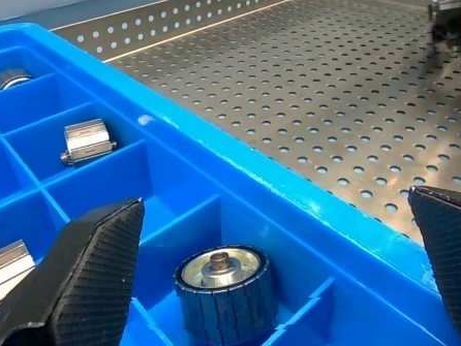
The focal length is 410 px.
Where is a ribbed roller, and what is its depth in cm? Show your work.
Pixel: (222, 294)
Edge pixels: (217, 248), (237, 345)
Apparent size = sqrt((237 - 217)^2 + (345 - 248)^2) = 99 px
True size: about 3.5 cm
Depth = focal length * true size / apparent size = 410 * 3.5 / 99 = 14.5 cm
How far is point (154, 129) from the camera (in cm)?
19.0
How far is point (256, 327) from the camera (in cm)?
14.6
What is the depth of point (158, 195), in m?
0.22
